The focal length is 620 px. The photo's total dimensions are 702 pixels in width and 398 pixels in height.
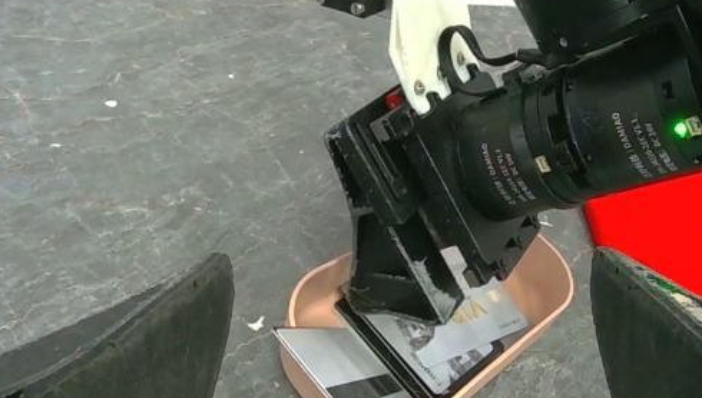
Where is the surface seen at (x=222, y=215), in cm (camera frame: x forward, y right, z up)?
(40.9, -8.1, -1.0)

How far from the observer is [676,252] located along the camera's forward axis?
490 mm

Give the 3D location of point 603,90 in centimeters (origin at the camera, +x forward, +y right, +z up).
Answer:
(20.9, 8.9, 3.8)

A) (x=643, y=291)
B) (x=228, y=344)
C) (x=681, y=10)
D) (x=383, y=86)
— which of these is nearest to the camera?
(x=643, y=291)

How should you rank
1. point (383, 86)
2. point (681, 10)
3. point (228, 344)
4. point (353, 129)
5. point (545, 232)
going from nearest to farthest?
point (681, 10)
point (353, 129)
point (228, 344)
point (545, 232)
point (383, 86)

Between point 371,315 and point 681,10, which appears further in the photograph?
point 371,315

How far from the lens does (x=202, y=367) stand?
0.428ft

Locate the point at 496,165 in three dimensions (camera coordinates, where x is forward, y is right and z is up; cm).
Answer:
(24.6, 5.9, 1.4)

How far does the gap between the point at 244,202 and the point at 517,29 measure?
18.25 inches

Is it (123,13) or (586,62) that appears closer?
(586,62)

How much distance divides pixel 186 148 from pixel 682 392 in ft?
1.286

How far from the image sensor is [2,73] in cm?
44.7

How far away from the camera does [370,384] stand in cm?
31.6

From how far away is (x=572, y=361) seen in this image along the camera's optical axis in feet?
1.300

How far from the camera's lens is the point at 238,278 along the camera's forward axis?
37.8 centimetres

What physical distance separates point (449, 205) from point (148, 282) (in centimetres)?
18.9

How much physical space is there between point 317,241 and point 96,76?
0.209m

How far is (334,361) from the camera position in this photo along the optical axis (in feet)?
1.004

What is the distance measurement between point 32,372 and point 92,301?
0.919 feet

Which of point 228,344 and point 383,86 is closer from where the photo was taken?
point 228,344

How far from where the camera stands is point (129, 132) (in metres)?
0.439

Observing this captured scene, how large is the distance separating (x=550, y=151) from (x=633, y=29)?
0.054 m

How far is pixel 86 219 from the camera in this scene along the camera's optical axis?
38.1cm
